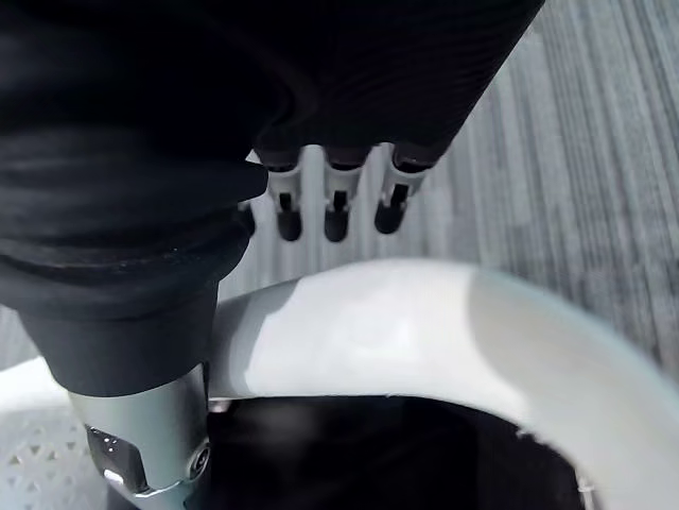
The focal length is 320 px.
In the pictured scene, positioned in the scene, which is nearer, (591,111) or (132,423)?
(132,423)

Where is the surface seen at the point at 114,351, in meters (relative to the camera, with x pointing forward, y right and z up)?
(0.072, -0.049, -0.019)

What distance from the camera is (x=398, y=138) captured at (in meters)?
0.082

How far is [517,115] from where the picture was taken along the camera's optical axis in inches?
21.03

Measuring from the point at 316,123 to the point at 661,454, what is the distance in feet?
0.433

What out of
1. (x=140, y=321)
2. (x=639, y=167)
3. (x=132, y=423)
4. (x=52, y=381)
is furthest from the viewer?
(x=639, y=167)

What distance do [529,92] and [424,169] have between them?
0.559m

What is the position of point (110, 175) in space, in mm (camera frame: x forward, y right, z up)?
(43, -29, 12)

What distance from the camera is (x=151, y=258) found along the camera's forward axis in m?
0.058

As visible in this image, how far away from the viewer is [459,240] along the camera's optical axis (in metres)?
0.564

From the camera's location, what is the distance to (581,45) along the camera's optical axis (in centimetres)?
48.9

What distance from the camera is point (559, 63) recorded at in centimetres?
50.5

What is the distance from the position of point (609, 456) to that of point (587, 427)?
1.1 cm

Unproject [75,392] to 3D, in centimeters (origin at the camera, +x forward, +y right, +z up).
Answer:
(8.3, -6.7, -3.2)

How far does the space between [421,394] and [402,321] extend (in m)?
0.025

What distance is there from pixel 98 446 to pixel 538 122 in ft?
2.126

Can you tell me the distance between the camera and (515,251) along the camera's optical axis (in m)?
0.512

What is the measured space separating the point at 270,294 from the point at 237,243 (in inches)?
2.24

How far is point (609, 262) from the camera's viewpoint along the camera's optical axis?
0.440m

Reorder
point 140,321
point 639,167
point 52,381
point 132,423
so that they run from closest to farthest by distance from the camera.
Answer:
point 140,321, point 132,423, point 52,381, point 639,167

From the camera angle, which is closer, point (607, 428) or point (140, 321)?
point (140, 321)

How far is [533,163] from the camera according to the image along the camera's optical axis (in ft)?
1.681

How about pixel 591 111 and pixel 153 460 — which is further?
pixel 591 111
